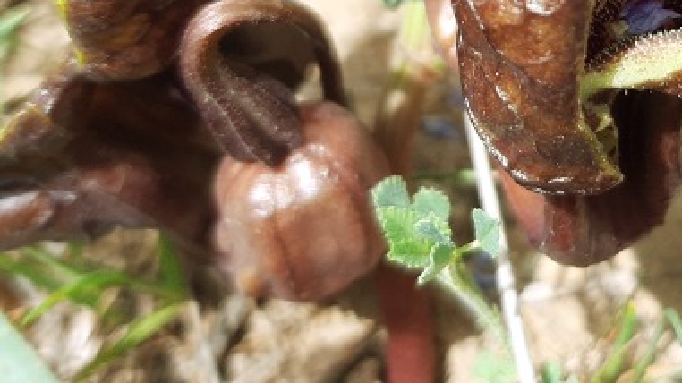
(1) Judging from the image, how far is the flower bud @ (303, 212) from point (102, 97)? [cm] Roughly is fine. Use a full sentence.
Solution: The vector from the flower bud @ (303, 212) to point (102, 97) has a length of 2cm.
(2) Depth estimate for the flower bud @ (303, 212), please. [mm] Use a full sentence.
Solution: Looking through the camera, the flower bud @ (303, 212) is about 151mm away.
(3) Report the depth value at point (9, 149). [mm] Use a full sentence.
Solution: Point (9, 149) is at a depth of 149mm.
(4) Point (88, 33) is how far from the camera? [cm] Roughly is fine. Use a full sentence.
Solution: Point (88, 33) has a depth from the camera of 14cm.
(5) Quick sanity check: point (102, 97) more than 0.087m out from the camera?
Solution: yes
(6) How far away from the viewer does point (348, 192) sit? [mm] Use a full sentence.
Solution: The distance from the camera to point (348, 192) is 152mm.
